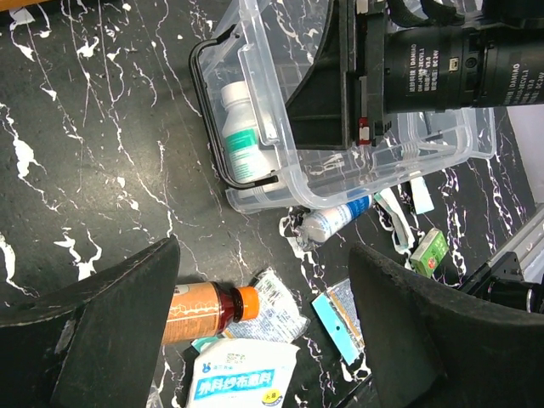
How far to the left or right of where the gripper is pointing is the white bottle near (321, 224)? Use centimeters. 5.7 right
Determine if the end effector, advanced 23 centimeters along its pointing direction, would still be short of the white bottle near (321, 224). No
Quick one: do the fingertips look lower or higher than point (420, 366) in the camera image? Higher
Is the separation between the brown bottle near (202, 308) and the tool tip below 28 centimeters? Yes
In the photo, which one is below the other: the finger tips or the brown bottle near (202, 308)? The brown bottle near (202, 308)
